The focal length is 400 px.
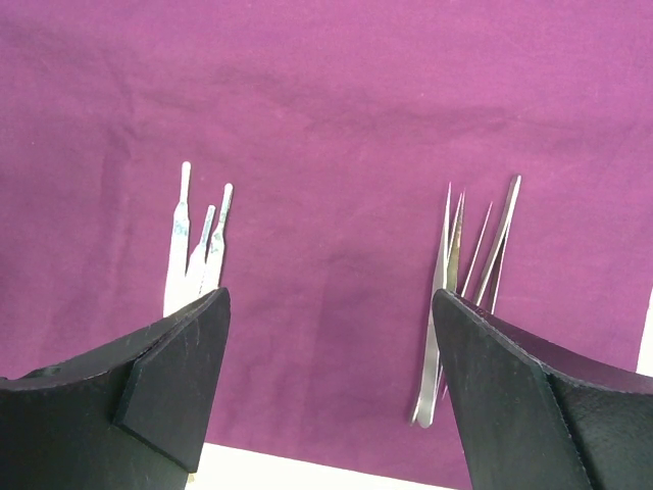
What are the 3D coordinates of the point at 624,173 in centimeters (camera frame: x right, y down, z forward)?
(15.9, -4.3, 21.7)

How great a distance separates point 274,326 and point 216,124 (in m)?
0.120

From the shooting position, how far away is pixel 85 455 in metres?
0.064

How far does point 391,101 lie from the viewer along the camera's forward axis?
0.726ft

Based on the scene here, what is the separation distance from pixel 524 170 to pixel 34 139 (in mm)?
284

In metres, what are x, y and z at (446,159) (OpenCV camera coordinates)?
(0.062, -0.051, 0.221)

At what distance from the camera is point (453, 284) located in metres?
0.222

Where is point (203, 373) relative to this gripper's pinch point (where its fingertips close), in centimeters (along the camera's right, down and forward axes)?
(-3.7, 1.8, -3.2)

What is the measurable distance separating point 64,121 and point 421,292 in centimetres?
23.0

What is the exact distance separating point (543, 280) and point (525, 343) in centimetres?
14.9

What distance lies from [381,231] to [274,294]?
0.071m

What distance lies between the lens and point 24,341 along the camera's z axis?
242mm

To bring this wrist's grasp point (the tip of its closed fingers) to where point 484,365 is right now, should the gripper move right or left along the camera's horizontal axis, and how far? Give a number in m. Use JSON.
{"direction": "right", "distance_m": 0.038}

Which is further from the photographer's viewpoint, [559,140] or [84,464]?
[559,140]

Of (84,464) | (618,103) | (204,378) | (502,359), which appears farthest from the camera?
(618,103)

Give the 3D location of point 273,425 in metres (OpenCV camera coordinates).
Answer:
(-0.036, 0.103, 0.236)

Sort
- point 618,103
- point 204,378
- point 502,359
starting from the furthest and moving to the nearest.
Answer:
point 618,103 → point 204,378 → point 502,359

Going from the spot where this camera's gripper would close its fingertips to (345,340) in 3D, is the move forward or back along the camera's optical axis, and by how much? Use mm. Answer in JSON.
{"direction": "forward", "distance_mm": 81}

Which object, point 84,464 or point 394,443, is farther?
point 394,443

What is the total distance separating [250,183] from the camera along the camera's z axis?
228mm

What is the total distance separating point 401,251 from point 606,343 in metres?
0.126

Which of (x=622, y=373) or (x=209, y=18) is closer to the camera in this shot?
(x=622, y=373)

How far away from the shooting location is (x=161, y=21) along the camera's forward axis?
22.5 cm

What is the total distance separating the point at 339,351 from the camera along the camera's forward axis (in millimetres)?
231

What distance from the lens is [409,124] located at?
22.1cm

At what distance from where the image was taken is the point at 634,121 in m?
0.215

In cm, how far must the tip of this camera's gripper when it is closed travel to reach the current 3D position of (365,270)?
8.1
